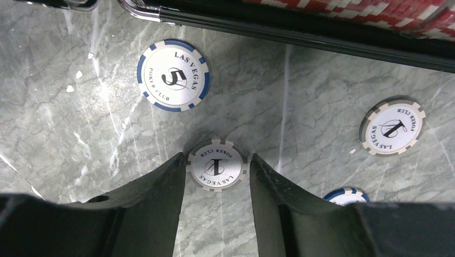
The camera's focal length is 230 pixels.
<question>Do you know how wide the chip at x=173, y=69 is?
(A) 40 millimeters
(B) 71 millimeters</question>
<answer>(A) 40 millimeters</answer>
